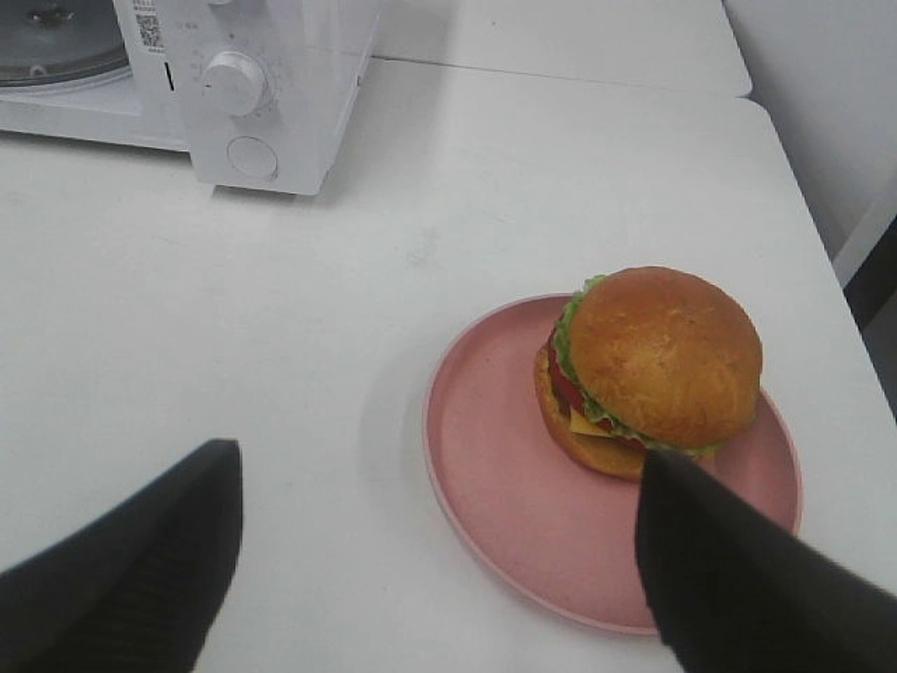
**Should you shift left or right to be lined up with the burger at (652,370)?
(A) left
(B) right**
B

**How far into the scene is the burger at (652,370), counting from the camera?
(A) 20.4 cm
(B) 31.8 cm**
B

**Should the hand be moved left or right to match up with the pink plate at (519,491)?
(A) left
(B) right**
B

